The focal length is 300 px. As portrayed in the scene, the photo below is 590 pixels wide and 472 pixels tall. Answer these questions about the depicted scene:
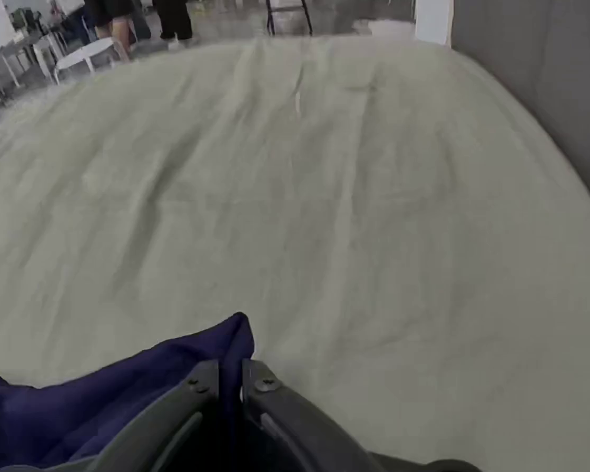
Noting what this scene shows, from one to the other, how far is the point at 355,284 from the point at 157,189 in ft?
0.684

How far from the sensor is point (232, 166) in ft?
0.961

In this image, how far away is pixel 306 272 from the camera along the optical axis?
213 millimetres

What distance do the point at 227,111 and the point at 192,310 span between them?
0.940 ft

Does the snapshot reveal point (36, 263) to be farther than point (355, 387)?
Yes

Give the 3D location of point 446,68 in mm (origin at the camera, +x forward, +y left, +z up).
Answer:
(484, -309, 314)

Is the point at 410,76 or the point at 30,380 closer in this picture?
the point at 30,380

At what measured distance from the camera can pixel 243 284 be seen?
208 mm

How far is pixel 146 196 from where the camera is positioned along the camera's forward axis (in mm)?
271

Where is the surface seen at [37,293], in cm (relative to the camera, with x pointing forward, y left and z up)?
(19.8, 22.8, -5.4)

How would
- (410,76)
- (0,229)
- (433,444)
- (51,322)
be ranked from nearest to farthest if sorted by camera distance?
(433,444), (51,322), (0,229), (410,76)

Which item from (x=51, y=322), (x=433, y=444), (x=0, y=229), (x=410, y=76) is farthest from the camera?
(x=410, y=76)

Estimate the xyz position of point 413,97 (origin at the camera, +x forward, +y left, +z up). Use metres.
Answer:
(0.388, -0.177, 0.194)

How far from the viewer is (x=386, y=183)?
270 millimetres

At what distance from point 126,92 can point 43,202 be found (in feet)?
0.989

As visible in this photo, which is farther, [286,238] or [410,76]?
[410,76]

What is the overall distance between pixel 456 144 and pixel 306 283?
24.9 centimetres

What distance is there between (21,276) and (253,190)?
25.0 centimetres

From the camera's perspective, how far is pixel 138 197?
0.270 meters

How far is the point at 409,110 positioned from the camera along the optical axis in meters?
0.361

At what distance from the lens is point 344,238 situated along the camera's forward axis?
23.1cm

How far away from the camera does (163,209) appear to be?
257 millimetres

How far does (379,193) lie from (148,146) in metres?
0.276
